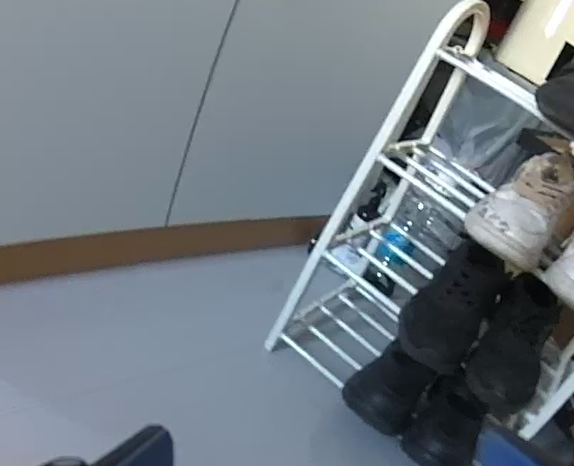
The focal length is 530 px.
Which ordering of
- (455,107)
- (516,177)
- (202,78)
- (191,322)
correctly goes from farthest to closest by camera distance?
1. (455,107)
2. (191,322)
3. (202,78)
4. (516,177)

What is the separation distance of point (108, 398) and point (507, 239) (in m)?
0.578

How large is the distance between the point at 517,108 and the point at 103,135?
0.850 m

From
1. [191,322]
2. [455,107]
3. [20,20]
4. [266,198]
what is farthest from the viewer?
[455,107]

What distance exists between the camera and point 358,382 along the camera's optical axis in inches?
30.68

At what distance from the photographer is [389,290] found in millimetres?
1153

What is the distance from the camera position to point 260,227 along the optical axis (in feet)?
3.585

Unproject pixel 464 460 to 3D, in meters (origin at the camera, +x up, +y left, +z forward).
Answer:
(-0.336, -0.264, 0.702)

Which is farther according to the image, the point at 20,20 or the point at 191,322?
the point at 191,322

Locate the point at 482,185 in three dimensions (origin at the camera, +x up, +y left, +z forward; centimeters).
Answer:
(8.7, -32.7, 84.8)

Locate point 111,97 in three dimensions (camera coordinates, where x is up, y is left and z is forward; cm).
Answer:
(20.0, 25.3, 71.5)

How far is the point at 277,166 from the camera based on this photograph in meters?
0.998

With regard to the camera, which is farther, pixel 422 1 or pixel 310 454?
pixel 422 1

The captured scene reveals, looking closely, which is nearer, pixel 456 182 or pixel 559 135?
pixel 456 182

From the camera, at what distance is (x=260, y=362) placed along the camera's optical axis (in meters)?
0.876

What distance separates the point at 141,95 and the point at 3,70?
8.44 inches

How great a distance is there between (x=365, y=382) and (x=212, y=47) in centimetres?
55.7

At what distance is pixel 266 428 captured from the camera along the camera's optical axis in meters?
0.764

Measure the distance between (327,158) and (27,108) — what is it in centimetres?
59.7

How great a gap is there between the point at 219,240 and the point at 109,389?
16.14 inches

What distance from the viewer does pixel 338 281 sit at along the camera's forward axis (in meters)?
1.157

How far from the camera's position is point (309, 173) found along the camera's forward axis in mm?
1056

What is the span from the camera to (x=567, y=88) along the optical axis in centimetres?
51.7
